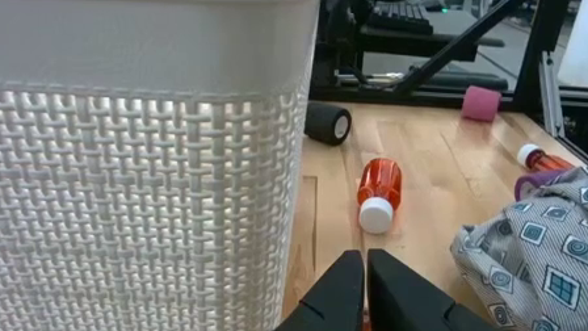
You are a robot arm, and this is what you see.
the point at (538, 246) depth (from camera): 24.5 centimeters.
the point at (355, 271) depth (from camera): 8.7 centimeters.
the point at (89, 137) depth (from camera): 12.0 centimeters.
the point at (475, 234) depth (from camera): 30.5 centimeters.
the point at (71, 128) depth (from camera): 11.8 centimeters.
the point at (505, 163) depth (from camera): 53.9 centimeters.
